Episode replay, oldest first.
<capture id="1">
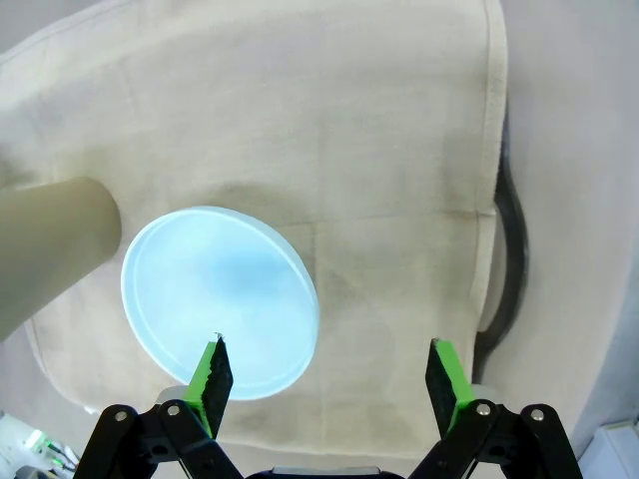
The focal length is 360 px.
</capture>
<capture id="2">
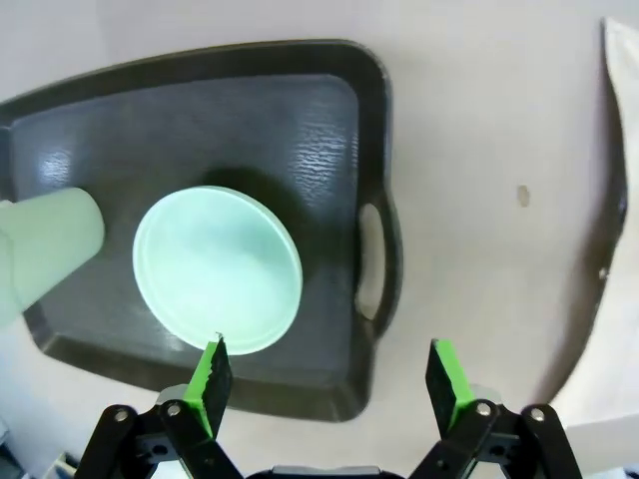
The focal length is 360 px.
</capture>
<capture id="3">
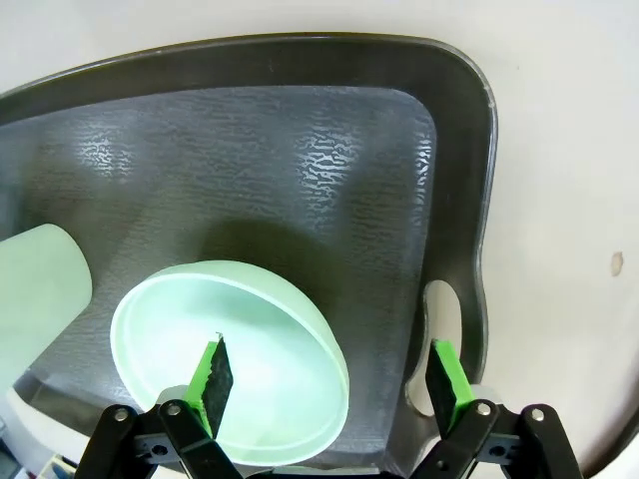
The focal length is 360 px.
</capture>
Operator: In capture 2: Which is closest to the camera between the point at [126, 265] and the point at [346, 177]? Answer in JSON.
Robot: {"value": "point at [346, 177]"}
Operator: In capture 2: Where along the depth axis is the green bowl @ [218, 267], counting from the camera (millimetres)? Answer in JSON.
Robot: {"value_mm": 238}
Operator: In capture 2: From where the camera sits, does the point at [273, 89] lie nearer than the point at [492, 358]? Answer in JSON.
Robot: {"value": true}
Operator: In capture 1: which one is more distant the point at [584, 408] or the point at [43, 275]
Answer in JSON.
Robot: {"value": "point at [584, 408]"}
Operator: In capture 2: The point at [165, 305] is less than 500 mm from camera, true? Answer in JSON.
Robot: {"value": true}
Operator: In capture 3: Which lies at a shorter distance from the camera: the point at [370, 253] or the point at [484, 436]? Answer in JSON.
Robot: {"value": "point at [484, 436]"}
